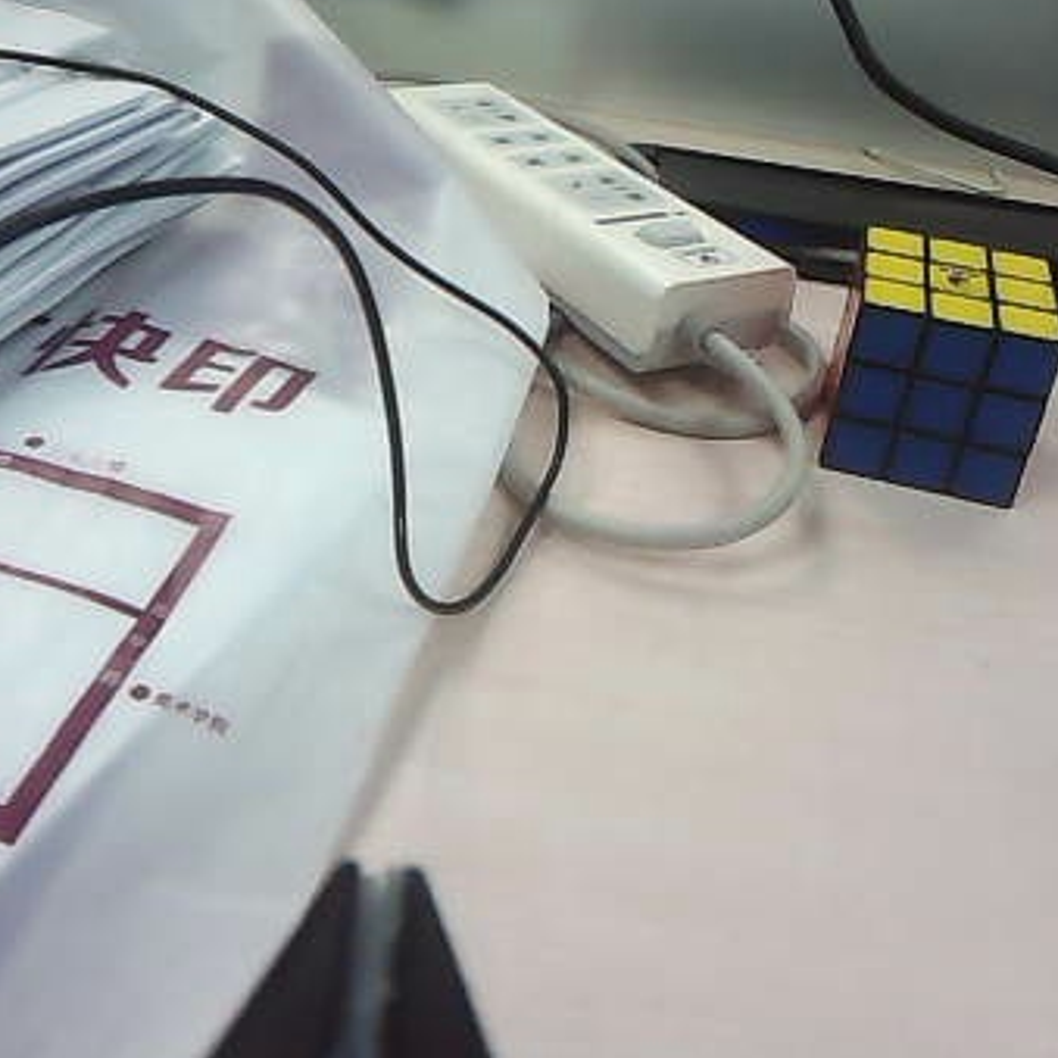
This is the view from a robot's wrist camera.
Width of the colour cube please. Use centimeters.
Approx. 6.0 cm.
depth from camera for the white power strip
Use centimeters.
Approx. 43.5 cm.
